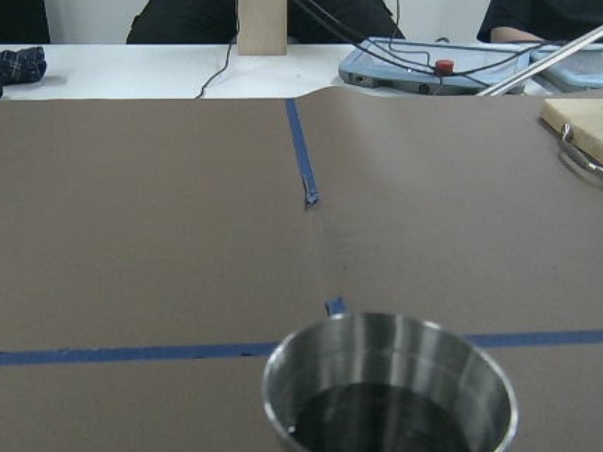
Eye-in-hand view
distance camera to the spot at pixel (x=81, y=313)	336 millimetres
camera-to-spot at pixel (x=304, y=410) distance	140 millimetres
farther from camera (the spot at pixel (x=298, y=244) vs the spot at pixel (x=279, y=82))	the spot at pixel (x=279, y=82)
the spot at pixel (x=234, y=81) z distance from camera	1080 millimetres
